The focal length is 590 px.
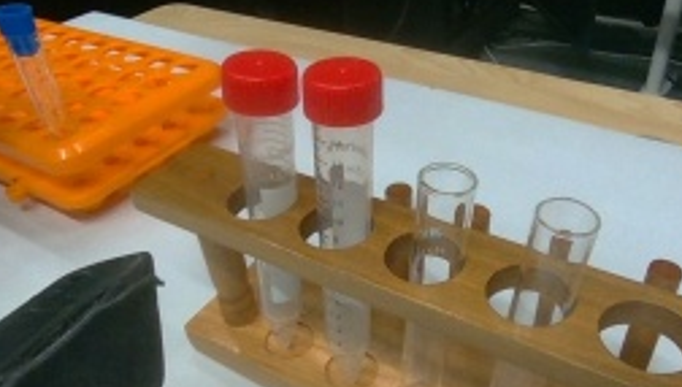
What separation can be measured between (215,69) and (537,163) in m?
0.205

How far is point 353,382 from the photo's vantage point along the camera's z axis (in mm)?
213

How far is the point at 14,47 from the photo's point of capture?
29.2 cm

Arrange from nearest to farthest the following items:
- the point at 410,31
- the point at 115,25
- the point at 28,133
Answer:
1. the point at 28,133
2. the point at 115,25
3. the point at 410,31

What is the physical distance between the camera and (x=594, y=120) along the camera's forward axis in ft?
1.357

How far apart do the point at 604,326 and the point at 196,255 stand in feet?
0.712

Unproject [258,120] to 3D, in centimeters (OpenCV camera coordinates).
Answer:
(-2.2, -2.0, 16.5)

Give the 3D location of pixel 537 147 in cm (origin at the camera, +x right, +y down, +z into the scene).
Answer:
(12.1, -2.8, 35.6)

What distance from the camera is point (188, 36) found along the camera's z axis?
56.0 cm

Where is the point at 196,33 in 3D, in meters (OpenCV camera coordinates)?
(-0.143, -0.158, 0.616)

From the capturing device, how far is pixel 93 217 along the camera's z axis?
13.55 inches

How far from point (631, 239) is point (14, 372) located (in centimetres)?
28.4

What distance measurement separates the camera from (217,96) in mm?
426

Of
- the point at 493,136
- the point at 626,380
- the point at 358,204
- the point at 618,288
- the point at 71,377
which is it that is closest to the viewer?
the point at 71,377

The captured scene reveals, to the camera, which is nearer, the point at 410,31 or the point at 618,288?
the point at 618,288

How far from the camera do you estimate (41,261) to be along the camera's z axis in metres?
0.316

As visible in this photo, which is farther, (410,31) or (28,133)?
(410,31)

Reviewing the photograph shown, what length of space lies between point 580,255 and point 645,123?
1.062 ft

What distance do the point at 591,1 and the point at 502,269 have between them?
1.603 metres

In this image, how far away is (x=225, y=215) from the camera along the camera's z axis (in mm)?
188

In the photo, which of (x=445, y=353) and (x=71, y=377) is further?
(x=445, y=353)

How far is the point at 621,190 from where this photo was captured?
313 mm

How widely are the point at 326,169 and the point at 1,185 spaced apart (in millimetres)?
302
